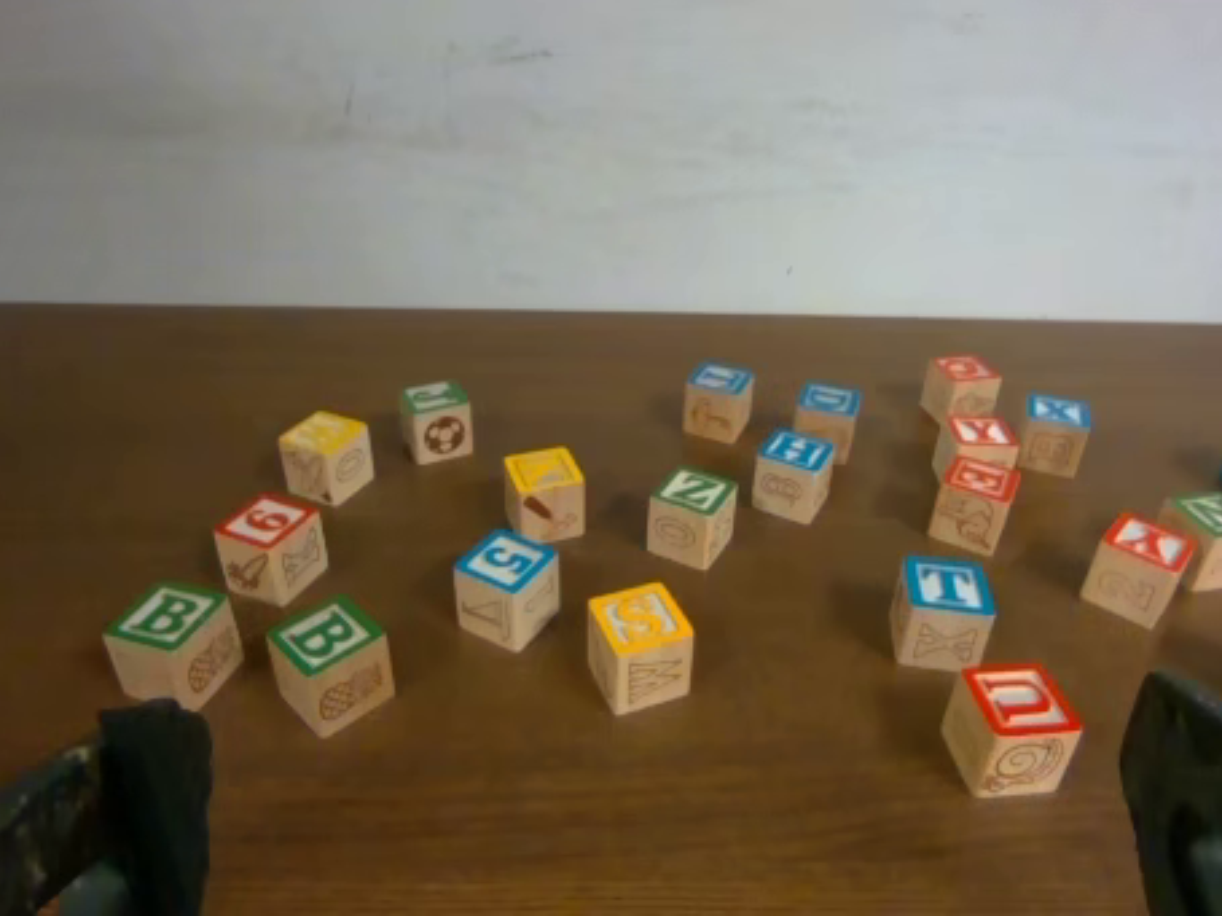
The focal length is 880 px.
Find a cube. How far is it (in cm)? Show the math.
Location: (170, 643)
Opposite edges: (127, 691), (227, 601)
Apparent size = √((227 − 127)² + (691 − 601)²) = 135 px
Real size ≈ 4.5 cm
Distance = focal length × real size ÷ apparent size = 880 × 4.5 ÷ 135 = 29.3 cm
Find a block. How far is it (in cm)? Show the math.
Location: (1011, 726)
Opposite edges: (944, 730), (1081, 730)
Apparent size = 1081 − 944 = 137 px
Real size ≈ 4.3 cm
Distance = focal length × real size ÷ apparent size = 880 × 4.3 ÷ 137 = 27.6 cm
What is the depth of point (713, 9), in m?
0.526
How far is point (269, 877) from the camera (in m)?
0.256
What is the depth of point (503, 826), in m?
0.273
